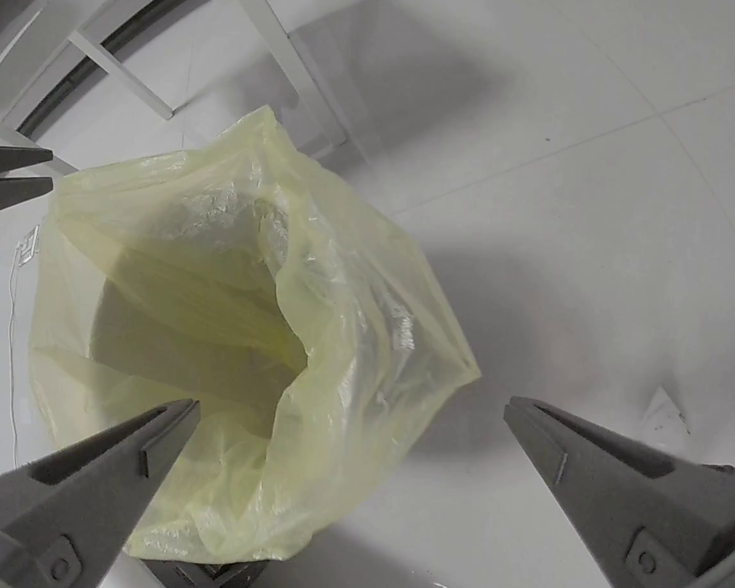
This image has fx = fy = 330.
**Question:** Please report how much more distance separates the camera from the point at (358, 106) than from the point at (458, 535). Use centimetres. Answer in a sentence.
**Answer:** Taking the point at (458, 535) as the reference, the point at (358, 106) is farther away by 14.8 centimetres.

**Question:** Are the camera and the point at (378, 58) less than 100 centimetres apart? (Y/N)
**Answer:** Y

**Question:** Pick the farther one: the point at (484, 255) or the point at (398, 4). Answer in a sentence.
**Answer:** Comparing how far the point at (484, 255) and the point at (398, 4) are from the camera, the farther is the point at (398, 4).

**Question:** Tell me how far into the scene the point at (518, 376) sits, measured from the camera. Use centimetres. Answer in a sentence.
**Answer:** Judging by eye, the point at (518, 376) is 34.7 centimetres from the camera.

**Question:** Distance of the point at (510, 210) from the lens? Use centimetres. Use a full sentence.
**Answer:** The distance between the camera and the point at (510, 210) comes out to 38.0 centimetres.

